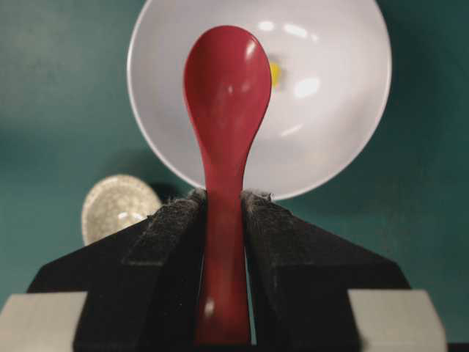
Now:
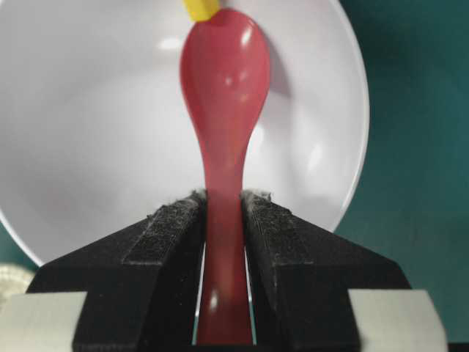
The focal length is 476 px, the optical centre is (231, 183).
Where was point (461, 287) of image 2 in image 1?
[465, 217]
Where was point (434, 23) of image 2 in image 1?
[451, 16]
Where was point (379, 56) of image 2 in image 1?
[409, 39]
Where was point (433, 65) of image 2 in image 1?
[450, 47]
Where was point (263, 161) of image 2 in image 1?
[320, 109]
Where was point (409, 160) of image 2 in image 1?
[428, 117]
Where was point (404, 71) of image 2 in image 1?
[428, 51]
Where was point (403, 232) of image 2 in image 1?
[422, 171]
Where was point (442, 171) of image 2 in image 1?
[454, 127]
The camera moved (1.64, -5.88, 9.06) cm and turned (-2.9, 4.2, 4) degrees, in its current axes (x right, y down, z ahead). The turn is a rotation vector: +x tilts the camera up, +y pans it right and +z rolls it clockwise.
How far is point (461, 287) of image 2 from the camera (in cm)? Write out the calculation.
Match in image 1: (465, 217)
Lens distortion: small
Corrected for the turn = (465, 217) rotated by (2.9, -4.2, -4) degrees = (424, 178)
Parallax in y = 178 - 287 = -109 px
Pixels from centre = 178 - 183 = -5 px
Depth = (focal length * move down - pixels from centre * move ahead) / parallax = (476 * (-5.88) - (-5) * 9.06) / (-109) = (-2798.88 - (-45.3)) / (-109) = -2753.58 / (-109) = 25.3 cm
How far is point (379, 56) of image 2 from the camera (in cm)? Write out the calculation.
Match in image 1: (409, 39)
Lens distortion: small
Corrected for the turn = (409, 39) rotated by (2.9, -4.2, -4) degrees = (362, 5)
Parallax in y = 5 - 56 = -51 px
Pixels from centre = 5 - 183 = -178 px
Depth = (focal length * move down - pixels from centre * move ahead) / parallax = (476 * (-5.88) - (-178) * 9.06) / (-51) = (-2798.88 - (-1612.68)) / (-51) = -1186.2 / (-51) = 23.3 cm
